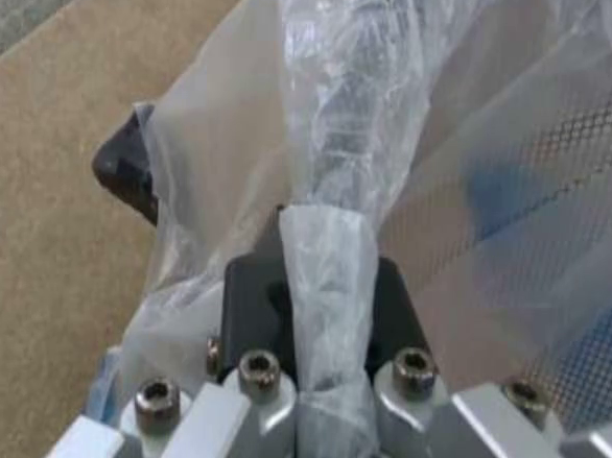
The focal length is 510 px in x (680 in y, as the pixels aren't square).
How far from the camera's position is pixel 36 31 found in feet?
1.79

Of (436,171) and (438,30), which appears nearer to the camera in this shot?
(438,30)

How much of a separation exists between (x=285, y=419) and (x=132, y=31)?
561 millimetres

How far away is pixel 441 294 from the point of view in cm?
23.0

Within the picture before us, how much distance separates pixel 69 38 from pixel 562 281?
1.737 feet

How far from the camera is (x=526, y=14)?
165 mm

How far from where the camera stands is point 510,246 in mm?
216

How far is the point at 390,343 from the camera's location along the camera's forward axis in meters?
0.11

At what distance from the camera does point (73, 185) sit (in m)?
0.45

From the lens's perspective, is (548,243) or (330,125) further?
(548,243)

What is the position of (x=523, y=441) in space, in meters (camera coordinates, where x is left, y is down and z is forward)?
(-0.032, 0.024, 0.077)

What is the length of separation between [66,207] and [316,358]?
40.1 centimetres

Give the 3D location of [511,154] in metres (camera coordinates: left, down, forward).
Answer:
(-0.075, -0.020, 0.197)

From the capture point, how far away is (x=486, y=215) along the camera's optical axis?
21.1 centimetres

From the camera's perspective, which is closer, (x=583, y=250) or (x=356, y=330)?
(x=356, y=330)

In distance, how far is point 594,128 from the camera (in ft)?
0.63

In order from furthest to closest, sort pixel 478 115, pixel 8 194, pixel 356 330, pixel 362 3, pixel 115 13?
pixel 115 13 → pixel 8 194 → pixel 478 115 → pixel 362 3 → pixel 356 330

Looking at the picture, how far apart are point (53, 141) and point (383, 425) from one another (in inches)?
18.23

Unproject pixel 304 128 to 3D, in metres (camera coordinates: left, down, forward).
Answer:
(0.001, -0.017, 0.116)

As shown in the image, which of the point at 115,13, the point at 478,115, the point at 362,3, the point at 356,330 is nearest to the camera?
the point at 356,330

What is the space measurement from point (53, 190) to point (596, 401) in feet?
1.38

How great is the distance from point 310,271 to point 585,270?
150 mm

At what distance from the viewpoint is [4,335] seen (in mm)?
365
